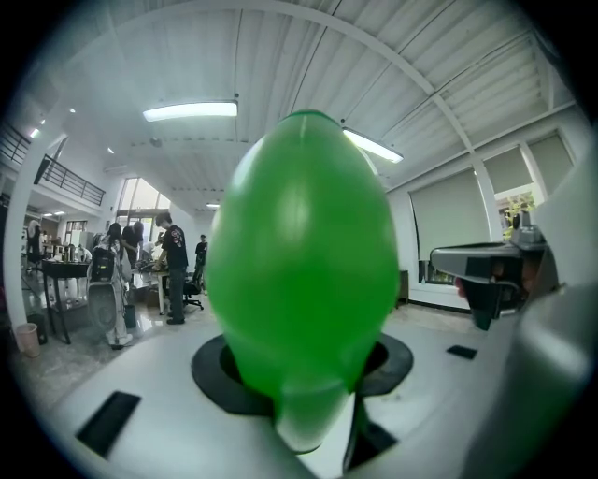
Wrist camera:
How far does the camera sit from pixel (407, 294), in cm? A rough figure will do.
Measured from the camera, pixel (407, 294) is 256 cm away.
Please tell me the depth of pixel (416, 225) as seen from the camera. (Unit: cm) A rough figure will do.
The z-distance from the camera to pixel (416, 225) is 263 cm.
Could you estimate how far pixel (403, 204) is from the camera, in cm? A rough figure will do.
Seen from the camera, pixel (403, 204) lies at a depth of 290 cm.
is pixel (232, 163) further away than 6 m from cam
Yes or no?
No.
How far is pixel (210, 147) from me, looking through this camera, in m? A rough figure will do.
The camera sees pixel (210, 147) at a depth of 1.74 m.
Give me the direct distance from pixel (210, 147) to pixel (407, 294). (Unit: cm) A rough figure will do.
From pixel (210, 147) to pixel (407, 294) it is 466 cm.
